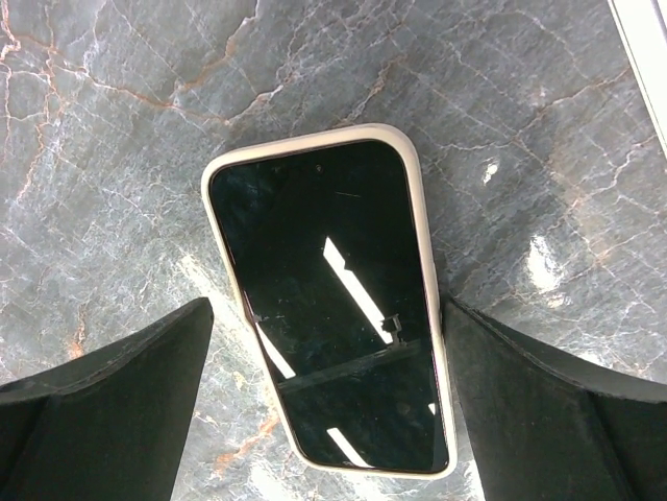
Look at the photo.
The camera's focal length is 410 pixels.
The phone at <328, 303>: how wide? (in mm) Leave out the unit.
76
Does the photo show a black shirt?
No.
